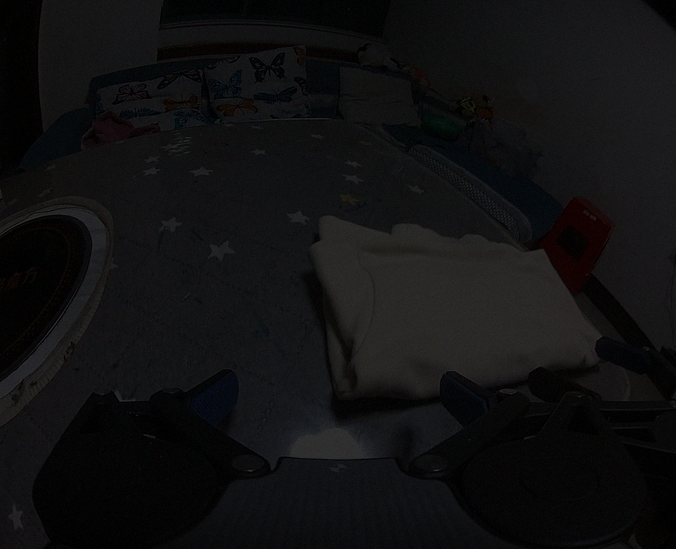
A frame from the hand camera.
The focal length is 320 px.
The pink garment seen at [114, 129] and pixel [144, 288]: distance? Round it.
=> 139 centimeters.
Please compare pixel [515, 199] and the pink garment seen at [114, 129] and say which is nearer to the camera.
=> The pink garment seen at [114, 129].
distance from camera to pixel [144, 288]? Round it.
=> 21 centimeters.
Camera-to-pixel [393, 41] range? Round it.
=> 237 centimeters.
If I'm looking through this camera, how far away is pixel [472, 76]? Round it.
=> 187 centimeters.
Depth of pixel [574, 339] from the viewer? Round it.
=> 21 centimeters.
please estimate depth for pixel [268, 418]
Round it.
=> 16 centimeters.
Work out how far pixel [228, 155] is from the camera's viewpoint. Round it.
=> 41 centimeters.
